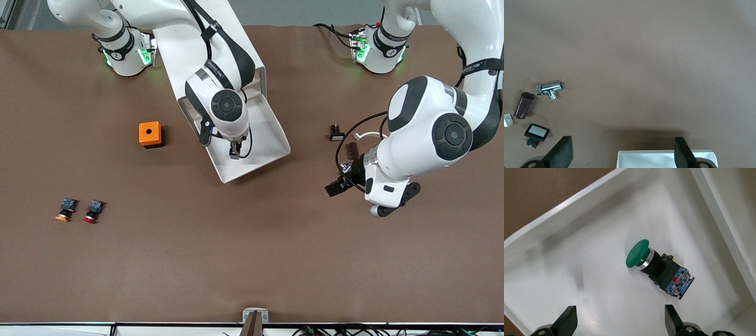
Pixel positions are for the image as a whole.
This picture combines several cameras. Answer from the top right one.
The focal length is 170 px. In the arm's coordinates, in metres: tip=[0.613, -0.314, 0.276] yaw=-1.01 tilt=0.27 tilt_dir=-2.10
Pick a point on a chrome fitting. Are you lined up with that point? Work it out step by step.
Chrome fitting: at (550, 89)
Where the gripper would land: (614, 69)
Gap right in the picture: about -0.154 m
Gap up in the picture: about -0.034 m
Picture right, in the arm's axes = (cos(yaw), sin(yaw)) = (cos(-1.01), sin(-1.01)) = (0.532, -0.847)
Picture up, in the arm's axes = (-sin(yaw), cos(yaw)) = (0.847, 0.532)
Move = gap right * picture right + gap up * picture up = -0.154 * (0.532, -0.847) + (-0.034) * (0.847, 0.532) = (-0.111, 0.112) m
New position = tip + move = (0.613, -0.314) + (-0.111, 0.112) = (0.502, -0.202) m
Distance to move = sqrt((-0.111)^2 + 0.112^2) = 0.158 m
Lined up (within 0.02 m)? 0.158 >= 0.02, so no
